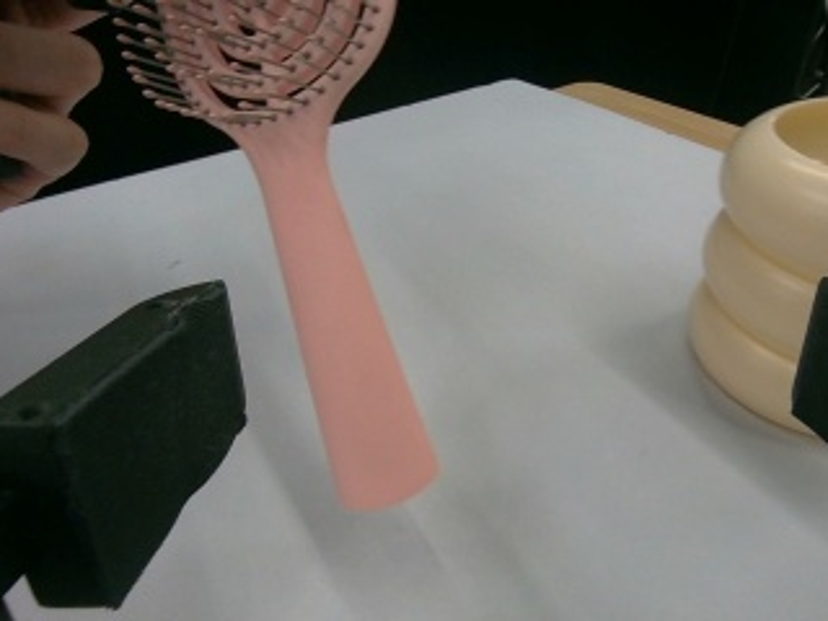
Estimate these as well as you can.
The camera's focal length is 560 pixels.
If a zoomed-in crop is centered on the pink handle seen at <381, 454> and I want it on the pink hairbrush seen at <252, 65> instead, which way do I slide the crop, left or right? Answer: Left.
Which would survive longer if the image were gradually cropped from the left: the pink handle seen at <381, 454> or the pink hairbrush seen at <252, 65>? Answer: The pink handle.
